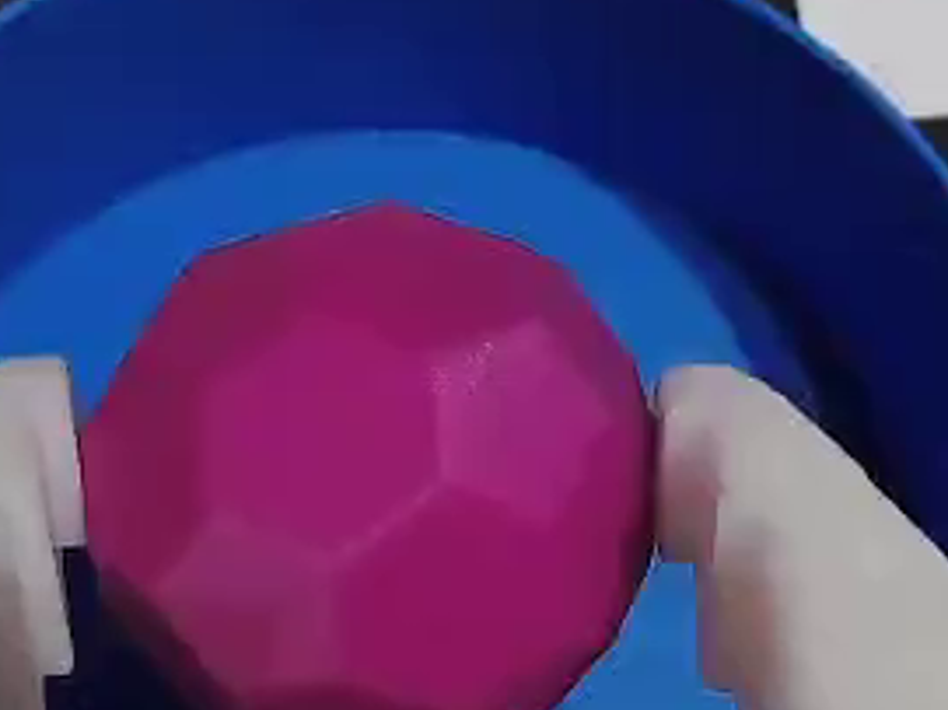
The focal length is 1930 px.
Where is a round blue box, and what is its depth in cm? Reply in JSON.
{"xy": [271, 29], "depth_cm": 16.9}
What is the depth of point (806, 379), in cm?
17.9
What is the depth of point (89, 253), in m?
0.182
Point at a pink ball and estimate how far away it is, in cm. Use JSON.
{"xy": [369, 484], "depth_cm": 11.5}
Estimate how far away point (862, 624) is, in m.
0.090
